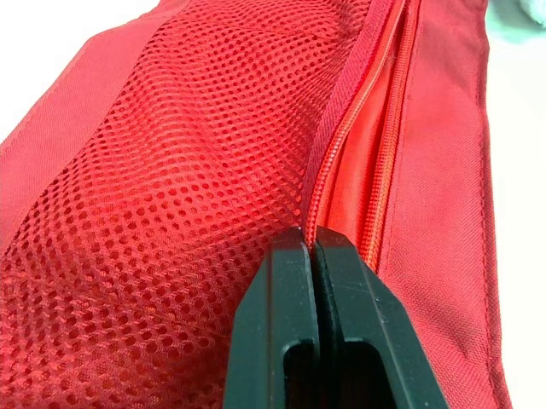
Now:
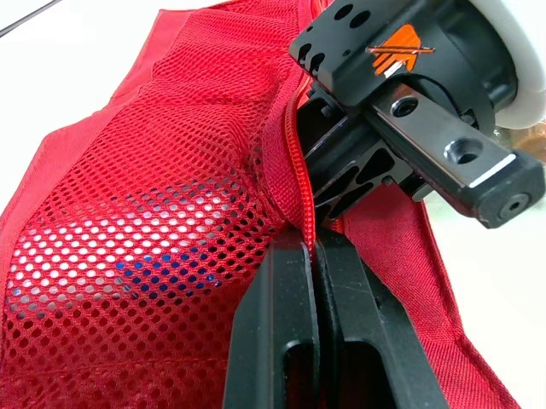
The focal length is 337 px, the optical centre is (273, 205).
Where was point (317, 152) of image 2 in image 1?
moved
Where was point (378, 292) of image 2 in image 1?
on the gripper
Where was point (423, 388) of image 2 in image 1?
on the gripper
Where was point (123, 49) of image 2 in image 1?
out of view
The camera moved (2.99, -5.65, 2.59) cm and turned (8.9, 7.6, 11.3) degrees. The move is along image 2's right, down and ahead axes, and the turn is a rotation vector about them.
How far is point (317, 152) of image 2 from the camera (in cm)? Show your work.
Match in image 1: it moved, so can't triangulate
Depth ≈ 10.1 cm
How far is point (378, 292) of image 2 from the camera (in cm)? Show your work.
Match in image 1: it moves with the camera, so can't triangulate
Depth ≈ 6.5 cm
